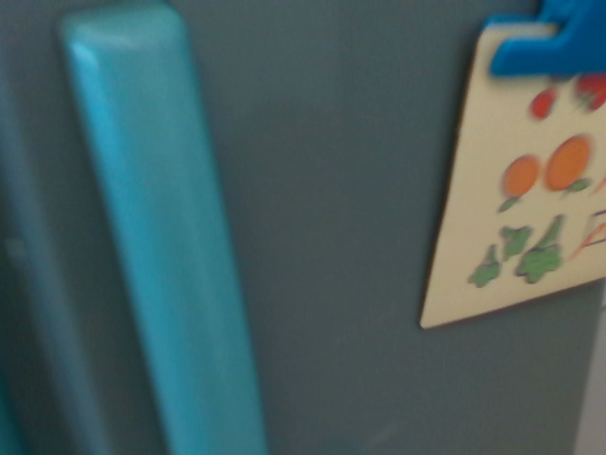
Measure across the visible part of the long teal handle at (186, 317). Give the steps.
Physical size: about 1.9 cm
Edge pixels: (140, 328), (242, 305)
Size in pixels = sqrt((242 - 140)^2 + (328 - 305)^2) = 105 px
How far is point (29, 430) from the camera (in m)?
0.251
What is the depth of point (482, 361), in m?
0.233
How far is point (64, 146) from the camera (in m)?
0.134
